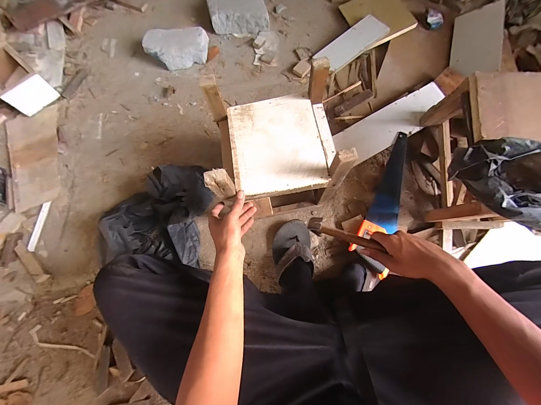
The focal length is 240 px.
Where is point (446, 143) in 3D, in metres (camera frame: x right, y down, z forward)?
(0.521, -0.176, 0.710)

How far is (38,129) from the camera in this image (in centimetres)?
79.8

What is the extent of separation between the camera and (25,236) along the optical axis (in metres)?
0.710

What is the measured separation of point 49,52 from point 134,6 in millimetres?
361

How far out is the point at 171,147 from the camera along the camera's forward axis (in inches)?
31.28

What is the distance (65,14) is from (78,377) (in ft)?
4.101

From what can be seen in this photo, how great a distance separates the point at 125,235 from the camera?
22.97 inches

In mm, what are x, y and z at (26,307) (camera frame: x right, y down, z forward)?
(-721, 310, 705)

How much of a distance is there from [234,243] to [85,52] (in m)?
1.003

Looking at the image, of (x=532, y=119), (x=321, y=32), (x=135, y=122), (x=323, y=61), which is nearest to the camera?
(x=323, y=61)

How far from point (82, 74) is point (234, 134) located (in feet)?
2.505

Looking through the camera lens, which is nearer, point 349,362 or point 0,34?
point 349,362

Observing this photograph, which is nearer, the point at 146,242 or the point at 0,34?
the point at 146,242

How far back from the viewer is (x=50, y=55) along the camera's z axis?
35.19 inches

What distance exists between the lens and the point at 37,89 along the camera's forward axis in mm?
779

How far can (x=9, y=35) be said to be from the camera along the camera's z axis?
0.899m

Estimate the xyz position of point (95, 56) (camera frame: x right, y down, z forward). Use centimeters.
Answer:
(-65.2, -54.4, 89.1)

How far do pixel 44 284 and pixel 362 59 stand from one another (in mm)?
1224

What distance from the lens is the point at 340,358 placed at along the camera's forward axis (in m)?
0.363

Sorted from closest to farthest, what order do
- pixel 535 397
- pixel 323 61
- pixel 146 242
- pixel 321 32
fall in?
pixel 535 397 → pixel 323 61 → pixel 146 242 → pixel 321 32

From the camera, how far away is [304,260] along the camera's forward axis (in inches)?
27.03

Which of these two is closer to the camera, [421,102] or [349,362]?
[349,362]

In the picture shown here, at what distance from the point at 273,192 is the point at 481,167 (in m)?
0.413
